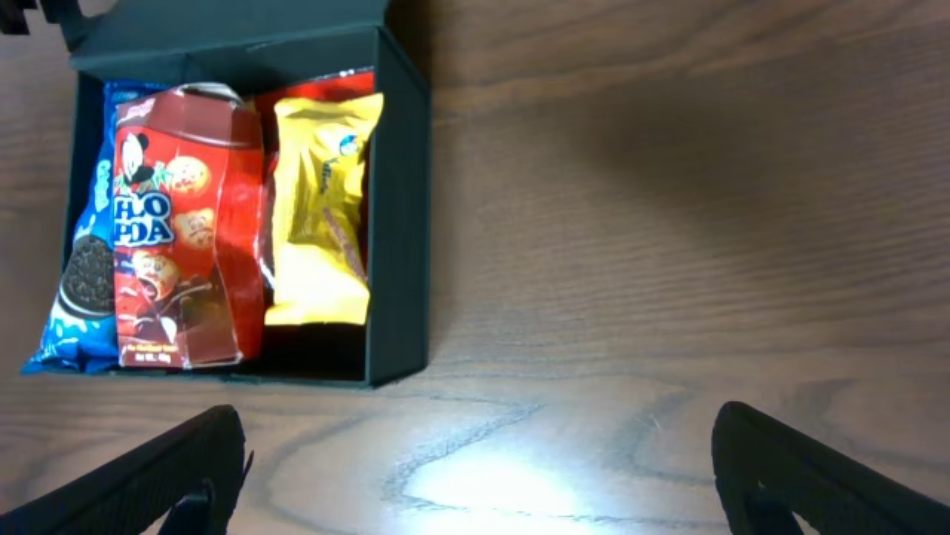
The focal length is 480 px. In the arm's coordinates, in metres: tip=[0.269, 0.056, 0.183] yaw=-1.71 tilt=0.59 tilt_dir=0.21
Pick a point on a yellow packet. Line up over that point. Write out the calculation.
Yellow packet: at (324, 128)
Going straight down, the gripper lands at: (547, 365)
Gap right in the picture: about -0.096 m
Gap up in the picture: about 0.115 m
Picture right, in the arm's axes = (cos(yaw), sin(yaw)) = (cos(-1.71), sin(-1.71)) = (-0.139, -0.990)
Picture up, in the arm's axes = (-sin(yaw), cos(yaw)) = (0.990, -0.139)
Move = gap right * picture right + gap up * picture up = -0.096 * (-0.139, -0.990) + 0.115 * (0.990, -0.139) = (0.127, 0.079) m
Target = tip + move = (0.269, 0.056) + (0.127, 0.079) = (0.396, 0.135) m
Distance to move = sqrt(0.127^2 + 0.079^2) = 0.150 m
Lined up to begin with (within 0.02 m)? 0.150 >= 0.02, so no
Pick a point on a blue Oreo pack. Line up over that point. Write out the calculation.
Blue Oreo pack: at (77, 342)
Going straight down, the gripper lands at: (547, 365)
Gap right in the picture: about -0.235 m
Gap up in the picture: about 0.013 m
Picture right, in the arm's axes = (cos(yaw), sin(yaw)) = (cos(-1.71), sin(-1.71)) = (-0.139, -0.990)
Picture up, in the arm's axes = (-sin(yaw), cos(yaw)) = (0.990, -0.139)
Move = gap right * picture right + gap up * picture up = -0.235 * (-0.139, -0.990) + 0.013 * (0.990, -0.139) = (0.046, 0.231) m
Target = tip + move = (0.269, 0.056) + (0.046, 0.231) = (0.315, 0.287) m
Distance to move = sqrt(0.046^2 + 0.231^2) = 0.236 m
Lined up to begin with (within 0.02 m)? 0.236 >= 0.02, so no
